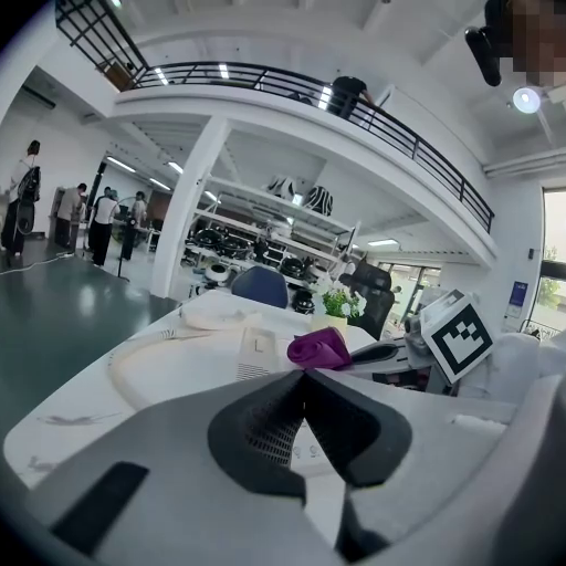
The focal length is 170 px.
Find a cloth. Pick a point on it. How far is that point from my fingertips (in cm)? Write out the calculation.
Where the fingertips would meet: at (315, 362), depth ~ 11.0 cm
Cloth: at (322, 348), depth ~ 20.6 cm
Ahead = object depth - fingertip depth = 20.6 - 11.0 = 9.6 cm
Right of the fingertips ~ 1.5 cm
Down from the fingertips ~ 2.8 cm
Total distance = sqrt(ahead**2 + right**2 + down**2) = sqrt(9.6**2 + 1.5**2 + 2.8**2) = 10.1 cm
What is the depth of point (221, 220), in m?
1.720
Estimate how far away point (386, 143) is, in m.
1.610
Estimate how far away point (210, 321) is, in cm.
33.9
